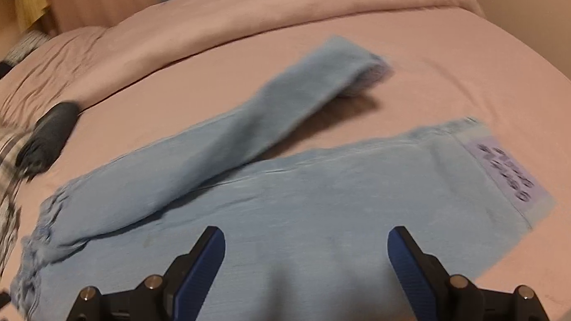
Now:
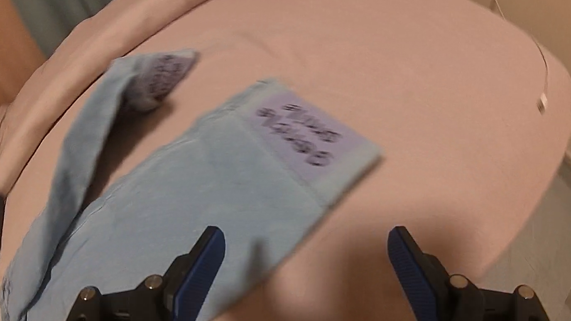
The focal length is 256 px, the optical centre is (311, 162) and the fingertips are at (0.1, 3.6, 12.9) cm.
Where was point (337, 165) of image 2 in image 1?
[534, 204]
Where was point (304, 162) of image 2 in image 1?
[514, 195]
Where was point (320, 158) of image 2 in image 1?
[523, 196]
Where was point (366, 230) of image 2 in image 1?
[545, 253]
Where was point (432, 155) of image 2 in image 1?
out of view
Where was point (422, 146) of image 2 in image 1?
out of view
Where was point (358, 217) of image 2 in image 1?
[542, 242]
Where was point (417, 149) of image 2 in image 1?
[570, 207]
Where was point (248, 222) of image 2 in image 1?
[476, 228]
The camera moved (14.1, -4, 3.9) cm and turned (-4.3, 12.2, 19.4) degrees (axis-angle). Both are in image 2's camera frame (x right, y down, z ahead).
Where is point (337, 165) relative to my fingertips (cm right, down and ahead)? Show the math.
Same point in image 1: (534, 204)
Lens distortion: too large to triangulate
Depth by eye ≈ 15.8 cm
Right of the camera = (x - centre x) * depth / focal length = (337 - 311) * 15.8 / 256 = 1.6 cm
Down from the camera = (y - centre y) * depth / focal length = (165 - 162) * 15.8 / 256 = 0.2 cm
From the fingertips = (right, down, depth) - fingertips = (1.6, 0.2, 15.8) - (0.1, 3.6, 12.9) = (1.5, -3.4, 2.9) cm
Would the fingertips close on that exact spot? no
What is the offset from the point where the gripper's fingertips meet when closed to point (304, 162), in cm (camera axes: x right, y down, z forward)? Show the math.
Same point in image 1: (514, 195)
Lens distortion: too large to triangulate
Depth by eye ≈ 16.5 cm
Right of the camera = (x - centre x) * depth / focal length = (304 - 311) * 16.5 / 256 = -0.5 cm
Down from the camera = (y - centre y) * depth / focal length = (162 - 162) * 16.5 / 256 = 0.0 cm
From the fingertips = (right, down, depth) - fingertips = (-0.5, 0.0, 16.5) - (0.1, 3.6, 12.9) = (-0.6, -3.6, 3.6) cm
Would the fingertips close on that exact spot? no
